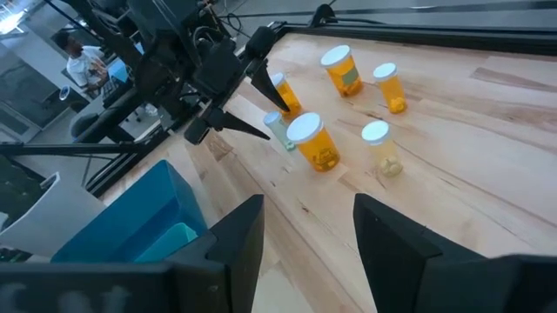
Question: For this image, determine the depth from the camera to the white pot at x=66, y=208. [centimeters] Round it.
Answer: 50 centimeters

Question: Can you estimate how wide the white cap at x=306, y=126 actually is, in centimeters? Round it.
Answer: 4 centimeters

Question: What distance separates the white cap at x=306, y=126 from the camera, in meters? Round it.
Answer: 0.33 meters

